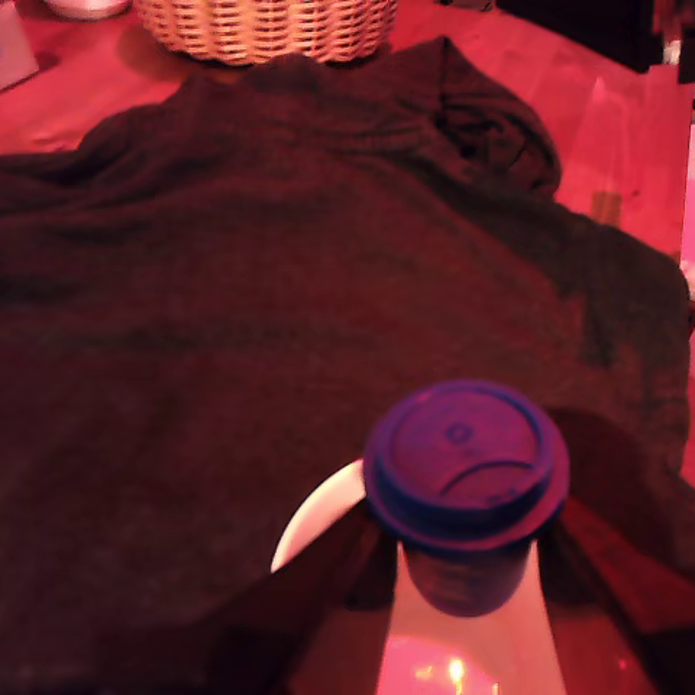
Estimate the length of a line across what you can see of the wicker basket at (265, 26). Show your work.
True size ≈ 19.5 cm
Opposite edges: (149, 33), (390, 33)
Size in the image = 390 − 149 = 241 px
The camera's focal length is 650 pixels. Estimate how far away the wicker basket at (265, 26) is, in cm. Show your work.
Distance = focal length × true size ÷ size in the image = 650 × 19.5 ÷ 241 = 52.6 cm
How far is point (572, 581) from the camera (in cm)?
9.5
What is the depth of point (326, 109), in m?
0.395
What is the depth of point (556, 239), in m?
0.372
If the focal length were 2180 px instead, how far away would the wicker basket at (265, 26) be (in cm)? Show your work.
Distance = focal length × true size ÷ size in the image = 2180 × 19.5 ÷ 241 = 176.4 cm
